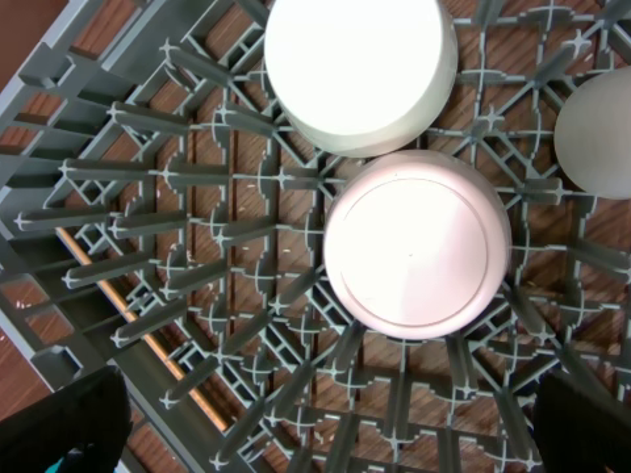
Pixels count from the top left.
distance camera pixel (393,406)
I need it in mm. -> ~294 mm.
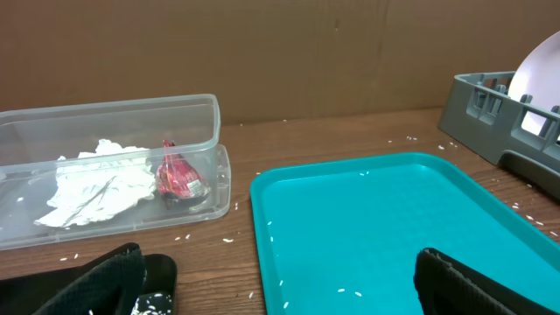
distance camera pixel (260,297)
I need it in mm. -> ~267 mm.
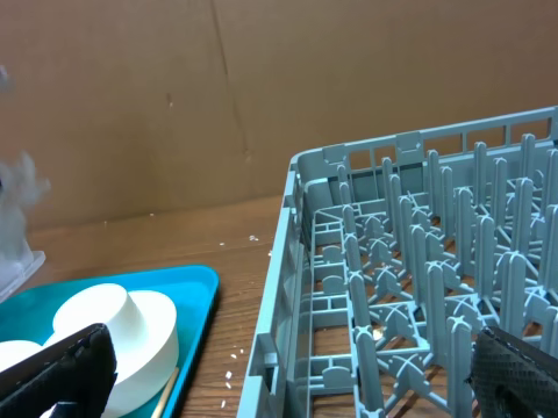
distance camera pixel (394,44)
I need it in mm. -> ~521 mm.
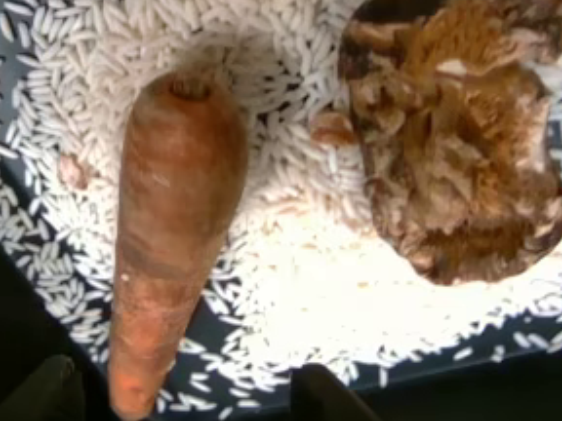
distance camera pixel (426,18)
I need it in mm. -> ~118 mm.
